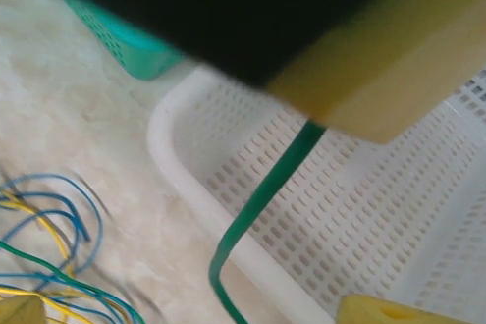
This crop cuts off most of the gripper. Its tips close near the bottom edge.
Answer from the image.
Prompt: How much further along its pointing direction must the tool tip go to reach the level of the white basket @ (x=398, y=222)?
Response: Close to 215 millimetres.

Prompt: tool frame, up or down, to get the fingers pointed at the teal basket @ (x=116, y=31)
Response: To aim directly at the teal basket @ (x=116, y=31), the end effector must shift, in its own frame, up.

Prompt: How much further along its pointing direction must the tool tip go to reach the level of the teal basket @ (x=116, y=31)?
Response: Close to 174 millimetres.

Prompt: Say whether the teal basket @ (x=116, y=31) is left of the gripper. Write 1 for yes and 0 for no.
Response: 1

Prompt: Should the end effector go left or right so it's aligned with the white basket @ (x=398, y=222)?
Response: Right, no doubt.

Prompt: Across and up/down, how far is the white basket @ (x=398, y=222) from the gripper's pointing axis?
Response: Move the gripper 184 millimetres right and 118 millimetres down.

